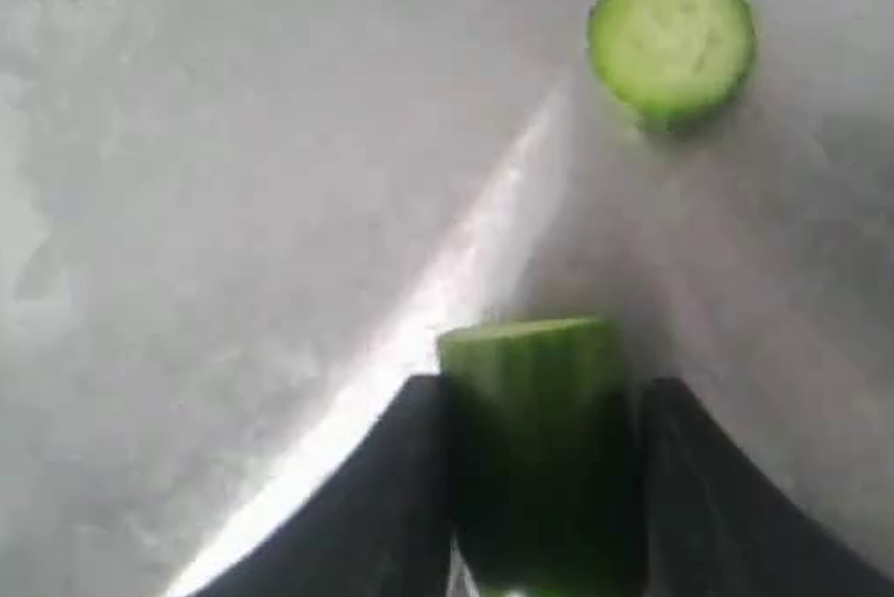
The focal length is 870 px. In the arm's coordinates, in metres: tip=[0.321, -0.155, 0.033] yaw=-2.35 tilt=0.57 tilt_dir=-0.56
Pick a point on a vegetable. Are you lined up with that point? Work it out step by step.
Vegetable: at (538, 428)
Where the gripper would land: (547, 442)
Error right in the picture ≈ 0.000 m
Error up in the picture ≈ 0.003 m
Picture right, in the arm's axes = (cos(yaw), sin(yaw)) = (cos(-2.35), sin(-2.35)) = (-0.703, -0.711)
Picture up, in the arm's axes = (-sin(yaw), cos(yaw)) = (0.711, -0.703)
Move = error right × picture right + error up × picture up = 0.000 × (-0.703, -0.711) + 0.003 × (0.711, -0.703) = (0.002, -0.002) m
New position = tip + move = (0.321, -0.155) + (0.002, -0.002) = (0.323, -0.157) m
Distance to move = √(0.002² + (-0.002)²) = 0.003 m
Lined up (within 0.02 m)? 0.003 < 0.02, so yes
